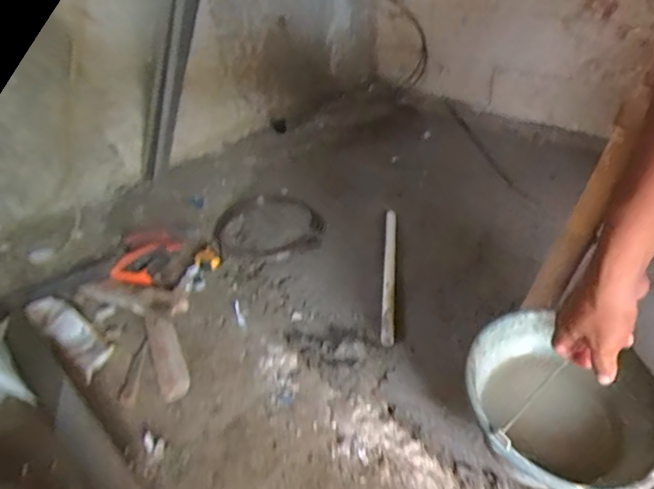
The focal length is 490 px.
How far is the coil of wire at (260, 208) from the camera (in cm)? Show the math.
Edges: (213, 228), (325, 223)
Real size ≈ 33.2 cm
Size in pixels = √((325 − 213)² + (228 − 223)²) = 112 px
Depth = focal length × real size ÷ size in pixels = 490 × 33.2 ÷ 112 = 145.3 cm
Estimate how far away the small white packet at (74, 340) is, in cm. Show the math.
Edges: (36, 300), (100, 369)
Real size ≈ 21.3 cm
Size in pixels = √((100 − 36)² + (369 − 300)²) = 94 px
Depth = focal length × real size ÷ size in pixels = 490 × 21.3 ÷ 94 = 111.0 cm
